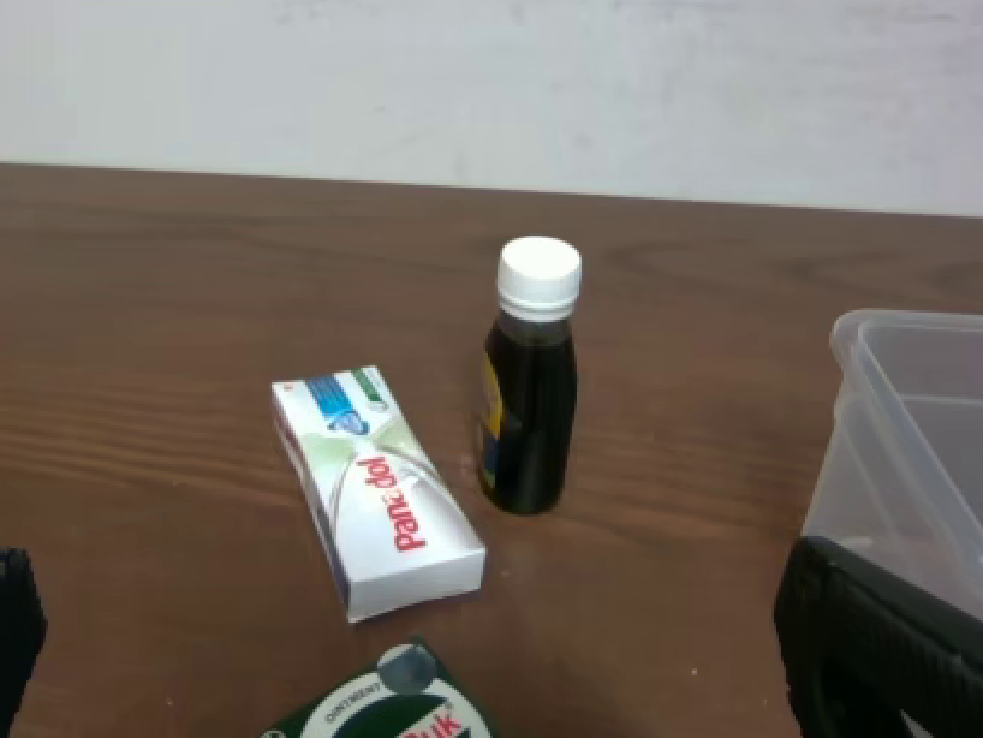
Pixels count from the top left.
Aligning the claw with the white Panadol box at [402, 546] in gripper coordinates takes 0.4cm right and 12.3cm down.
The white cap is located 19.6cm from the end effector's fingertips.
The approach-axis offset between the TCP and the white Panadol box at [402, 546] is 13.8cm.
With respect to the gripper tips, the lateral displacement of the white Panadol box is 0.4cm right.
